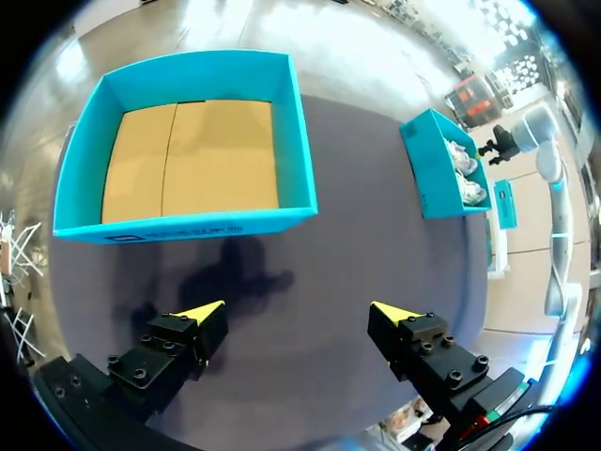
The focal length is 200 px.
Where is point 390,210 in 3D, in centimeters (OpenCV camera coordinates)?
(22.1, -4.7, 44.5)

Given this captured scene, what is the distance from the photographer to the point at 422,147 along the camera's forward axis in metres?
0.452

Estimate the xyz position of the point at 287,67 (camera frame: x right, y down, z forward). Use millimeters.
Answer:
(-19, -276, 253)

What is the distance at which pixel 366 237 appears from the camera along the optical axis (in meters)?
0.411

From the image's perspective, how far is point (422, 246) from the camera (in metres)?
0.475

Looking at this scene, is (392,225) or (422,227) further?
(422,227)

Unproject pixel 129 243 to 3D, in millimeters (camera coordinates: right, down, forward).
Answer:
(-300, 24, 255)

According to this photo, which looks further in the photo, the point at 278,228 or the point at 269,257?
the point at 269,257

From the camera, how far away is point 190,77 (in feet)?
0.799

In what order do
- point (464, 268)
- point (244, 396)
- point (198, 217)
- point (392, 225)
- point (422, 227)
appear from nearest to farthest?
point (198, 217) < point (244, 396) < point (392, 225) < point (422, 227) < point (464, 268)

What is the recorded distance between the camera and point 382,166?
1.502 ft

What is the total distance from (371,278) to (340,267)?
0.085 metres

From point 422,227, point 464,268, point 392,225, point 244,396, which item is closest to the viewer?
point 244,396

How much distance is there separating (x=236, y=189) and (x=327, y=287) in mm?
246

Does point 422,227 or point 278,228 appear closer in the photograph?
point 278,228

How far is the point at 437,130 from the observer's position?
38.6 cm

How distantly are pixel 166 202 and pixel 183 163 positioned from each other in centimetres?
7.6

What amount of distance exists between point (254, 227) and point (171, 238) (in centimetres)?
14.3

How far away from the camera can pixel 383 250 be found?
423 millimetres

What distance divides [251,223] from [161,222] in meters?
0.101

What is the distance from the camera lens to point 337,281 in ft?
1.232

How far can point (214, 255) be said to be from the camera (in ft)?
1.013

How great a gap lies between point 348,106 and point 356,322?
0.539 meters
